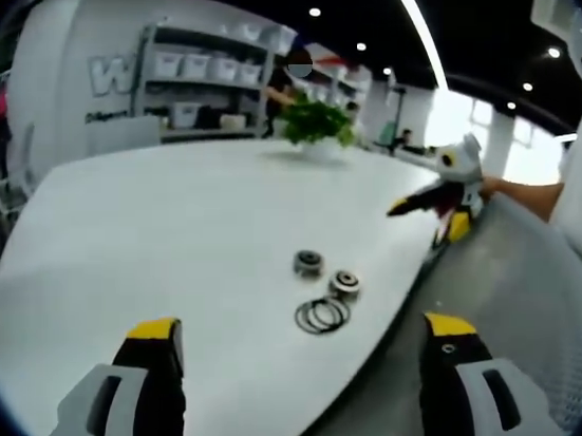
Which is the more distant of the spot at (x=457, y=231) and the spot at (x=321, y=71)?
The spot at (x=321, y=71)
the spot at (x=401, y=82) or the spot at (x=383, y=284) nearer to camera
The spot at (x=383, y=284)
the depth at the spot at (x=305, y=321), in feet?
Approx. 0.7 feet
In terms of distance to the camera, which is greater: the spot at (x=327, y=83) or the spot at (x=120, y=91)?
The spot at (x=327, y=83)
Estimate the real-world distance between the spot at (x=321, y=71) and the spot at (x=401, y=82). In feet, please.
Approx. 8.7 feet
The spot at (x=383, y=284) to the spot at (x=305, y=321), how far, in feet?
Approx. 0.5 feet
